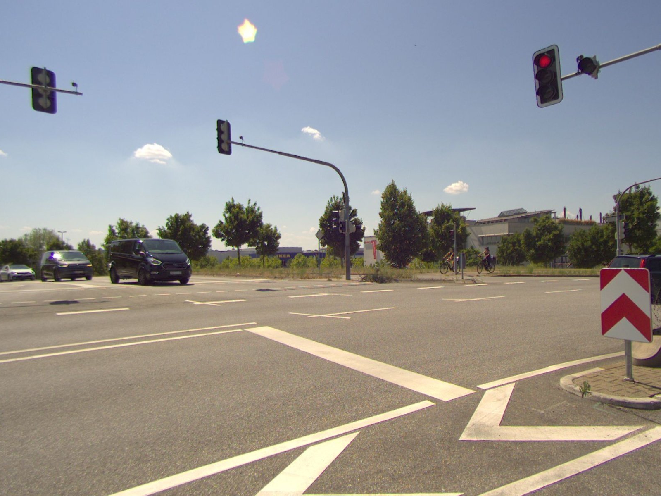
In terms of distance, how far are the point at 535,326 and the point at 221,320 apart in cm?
619

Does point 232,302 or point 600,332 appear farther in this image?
point 232,302

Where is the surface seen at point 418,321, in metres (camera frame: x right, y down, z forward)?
(1.78, 1.42, 8.14)

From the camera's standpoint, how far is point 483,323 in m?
8.18

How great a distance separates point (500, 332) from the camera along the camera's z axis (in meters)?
7.17

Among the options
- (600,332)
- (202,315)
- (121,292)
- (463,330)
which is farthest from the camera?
(121,292)

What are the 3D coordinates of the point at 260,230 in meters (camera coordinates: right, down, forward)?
(-9.48, -2.31, 55.88)

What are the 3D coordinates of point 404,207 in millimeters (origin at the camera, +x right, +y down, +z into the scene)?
(6946, -3692, 38177)

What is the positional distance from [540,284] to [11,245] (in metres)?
80.1

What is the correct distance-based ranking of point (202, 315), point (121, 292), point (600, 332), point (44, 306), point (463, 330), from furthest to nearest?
point (121, 292) > point (44, 306) > point (202, 315) > point (463, 330) > point (600, 332)

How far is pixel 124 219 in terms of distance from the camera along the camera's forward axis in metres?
62.9

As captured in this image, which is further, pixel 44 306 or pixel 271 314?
pixel 44 306

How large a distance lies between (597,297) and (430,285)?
11.6 meters

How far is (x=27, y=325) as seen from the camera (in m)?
7.13

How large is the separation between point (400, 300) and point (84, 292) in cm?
959

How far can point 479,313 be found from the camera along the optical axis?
9.24 metres

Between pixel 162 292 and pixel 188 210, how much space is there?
163 ft

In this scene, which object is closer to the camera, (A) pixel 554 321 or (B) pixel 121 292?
(A) pixel 554 321

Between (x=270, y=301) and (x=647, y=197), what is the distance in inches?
1685

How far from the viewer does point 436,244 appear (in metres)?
46.6

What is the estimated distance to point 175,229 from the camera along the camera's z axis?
187ft

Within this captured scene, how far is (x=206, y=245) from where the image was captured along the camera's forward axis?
59422 mm

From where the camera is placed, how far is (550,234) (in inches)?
1746
